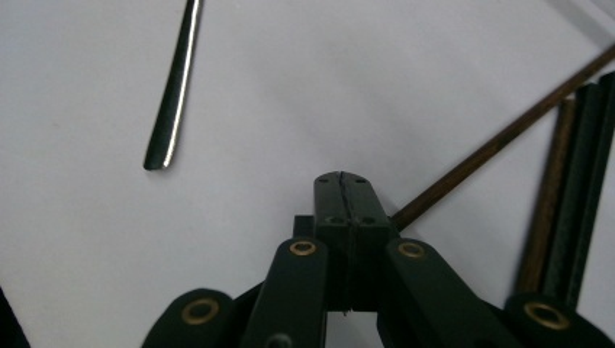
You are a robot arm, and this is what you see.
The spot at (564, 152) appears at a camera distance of 11.5cm.
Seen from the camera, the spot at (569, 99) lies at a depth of 12.0cm.
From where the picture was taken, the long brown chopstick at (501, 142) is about 11.6cm away.
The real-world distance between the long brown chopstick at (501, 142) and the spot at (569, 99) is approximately 3.4cm.
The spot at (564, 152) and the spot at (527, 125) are 1.6cm apart.
